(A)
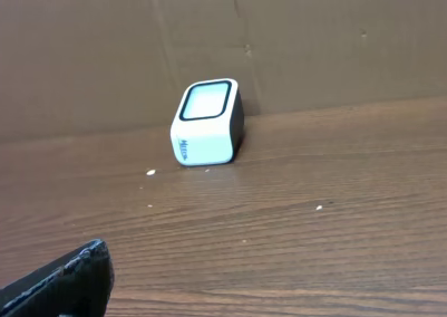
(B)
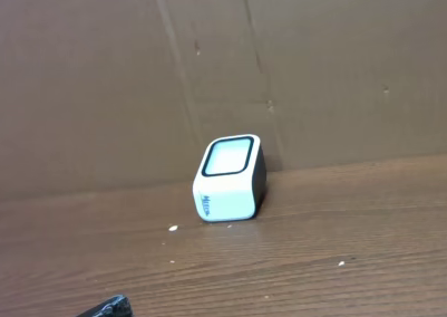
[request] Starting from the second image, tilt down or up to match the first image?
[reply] down
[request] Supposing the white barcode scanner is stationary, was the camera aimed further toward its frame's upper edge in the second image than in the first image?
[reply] yes
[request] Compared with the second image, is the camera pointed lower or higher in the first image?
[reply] lower
